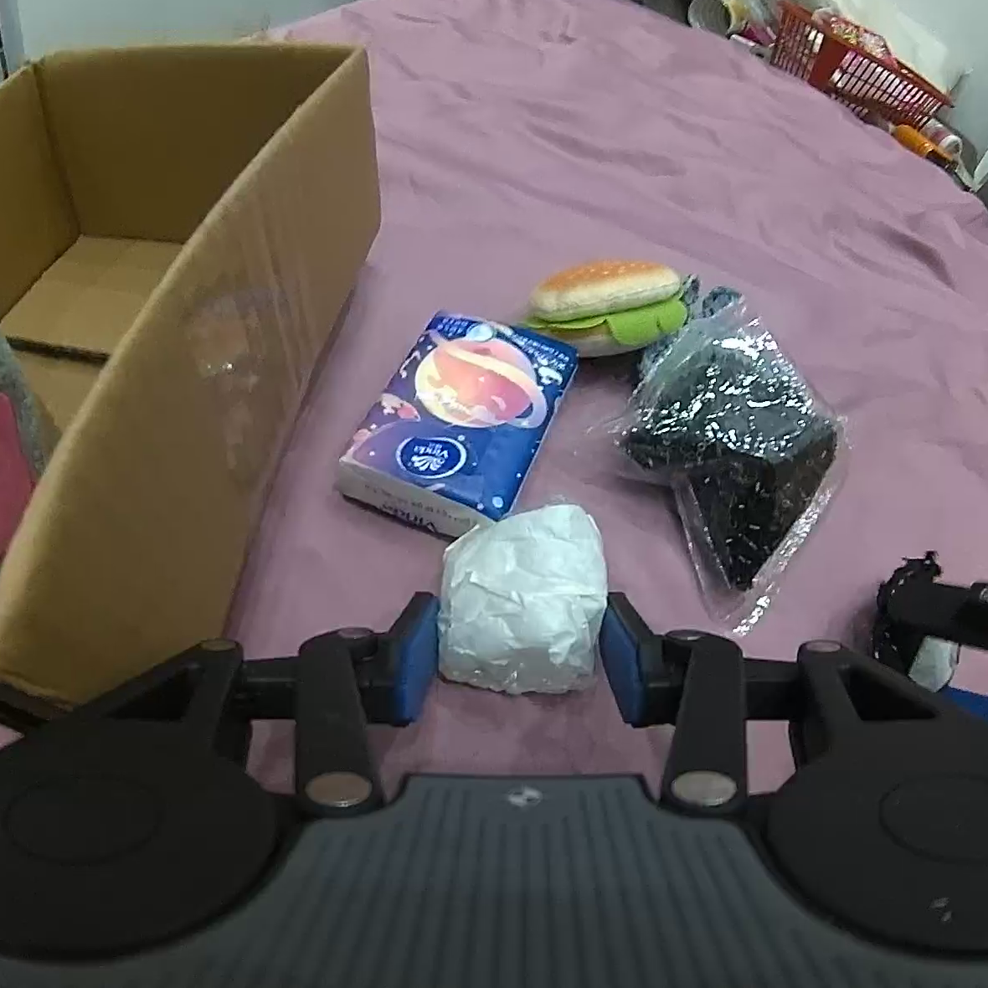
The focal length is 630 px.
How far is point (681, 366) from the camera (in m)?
0.19
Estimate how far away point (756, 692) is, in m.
0.09
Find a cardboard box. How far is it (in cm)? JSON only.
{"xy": [162, 218], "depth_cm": 20.5}
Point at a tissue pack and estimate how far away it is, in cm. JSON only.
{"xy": [442, 453], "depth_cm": 16.3}
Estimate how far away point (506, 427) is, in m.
0.17
